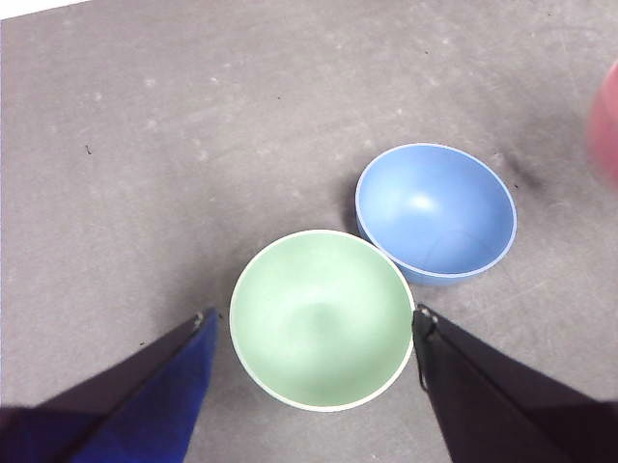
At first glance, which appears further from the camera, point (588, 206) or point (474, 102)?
point (474, 102)

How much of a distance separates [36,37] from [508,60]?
2.196 ft

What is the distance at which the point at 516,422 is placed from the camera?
0.080 metres

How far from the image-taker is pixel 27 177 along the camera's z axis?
0.497 metres

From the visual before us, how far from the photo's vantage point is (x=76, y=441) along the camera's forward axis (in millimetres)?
67

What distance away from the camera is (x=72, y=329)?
0.414m

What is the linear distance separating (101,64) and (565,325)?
0.644 metres

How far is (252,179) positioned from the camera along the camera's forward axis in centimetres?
51.0

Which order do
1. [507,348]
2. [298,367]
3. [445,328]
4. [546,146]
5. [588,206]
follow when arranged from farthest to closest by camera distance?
1. [546,146]
2. [588,206]
3. [507,348]
4. [298,367]
5. [445,328]

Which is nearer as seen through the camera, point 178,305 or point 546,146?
point 178,305

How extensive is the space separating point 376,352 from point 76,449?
0.326 m

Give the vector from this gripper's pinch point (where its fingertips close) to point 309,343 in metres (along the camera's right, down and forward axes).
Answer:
(-0.006, 0.077, 0.273)

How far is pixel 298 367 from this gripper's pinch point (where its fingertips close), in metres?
0.265

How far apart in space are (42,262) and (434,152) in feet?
1.362

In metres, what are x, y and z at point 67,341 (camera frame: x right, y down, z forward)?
(-0.231, 0.102, 0.408)

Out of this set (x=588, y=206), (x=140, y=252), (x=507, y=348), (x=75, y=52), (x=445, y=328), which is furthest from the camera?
(x=75, y=52)

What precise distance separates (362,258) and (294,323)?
91 millimetres

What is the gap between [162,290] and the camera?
437 mm

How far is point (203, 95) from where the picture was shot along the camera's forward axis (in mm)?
574

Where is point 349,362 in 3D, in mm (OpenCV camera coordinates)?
(29, 114, 385)

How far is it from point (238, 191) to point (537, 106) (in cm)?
41.0

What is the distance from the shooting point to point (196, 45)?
621 millimetres

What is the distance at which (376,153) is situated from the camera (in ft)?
1.758

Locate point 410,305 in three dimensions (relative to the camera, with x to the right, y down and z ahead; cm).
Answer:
(7.8, 6.0, 36.0)

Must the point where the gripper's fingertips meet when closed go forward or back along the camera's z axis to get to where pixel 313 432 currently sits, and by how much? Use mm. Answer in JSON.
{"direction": "forward", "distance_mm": 246}

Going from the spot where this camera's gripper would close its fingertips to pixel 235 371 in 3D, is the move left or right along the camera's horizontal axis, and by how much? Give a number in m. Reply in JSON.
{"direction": "left", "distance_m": 0.074}

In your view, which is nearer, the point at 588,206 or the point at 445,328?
the point at 445,328
